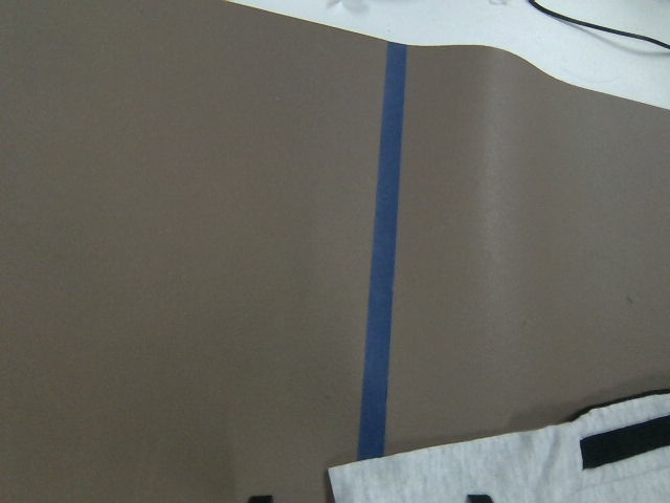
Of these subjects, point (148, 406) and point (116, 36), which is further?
point (116, 36)

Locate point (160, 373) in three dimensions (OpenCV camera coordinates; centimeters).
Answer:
(-6.3, 4.3, 17.5)

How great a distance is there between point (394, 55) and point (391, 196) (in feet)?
0.253

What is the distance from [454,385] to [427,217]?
7.3cm

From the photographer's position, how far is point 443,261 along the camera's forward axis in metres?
0.213

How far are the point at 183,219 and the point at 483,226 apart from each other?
0.131 metres

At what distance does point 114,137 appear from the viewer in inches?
7.82

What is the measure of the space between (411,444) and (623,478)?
0.304 ft

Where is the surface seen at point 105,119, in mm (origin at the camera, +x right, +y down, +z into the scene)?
(-95, -55, 200)

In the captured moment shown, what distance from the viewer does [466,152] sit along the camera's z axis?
233 mm

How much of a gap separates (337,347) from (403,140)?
0.332 feet

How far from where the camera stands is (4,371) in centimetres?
16.4

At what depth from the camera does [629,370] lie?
21.7 centimetres

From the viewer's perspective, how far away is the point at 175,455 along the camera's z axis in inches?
6.60

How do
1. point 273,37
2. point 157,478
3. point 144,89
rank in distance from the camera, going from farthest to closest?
point 273,37 → point 144,89 → point 157,478

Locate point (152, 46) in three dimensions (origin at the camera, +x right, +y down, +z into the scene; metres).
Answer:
(-0.081, -0.092, 0.215)

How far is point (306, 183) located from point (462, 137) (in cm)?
8.2

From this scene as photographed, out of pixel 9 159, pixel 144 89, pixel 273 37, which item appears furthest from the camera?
pixel 273 37

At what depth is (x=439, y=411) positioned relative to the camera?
192 millimetres

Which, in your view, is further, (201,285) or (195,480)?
(201,285)

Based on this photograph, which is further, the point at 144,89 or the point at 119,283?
the point at 144,89

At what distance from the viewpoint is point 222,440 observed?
172 millimetres

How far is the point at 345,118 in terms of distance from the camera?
8.85 inches
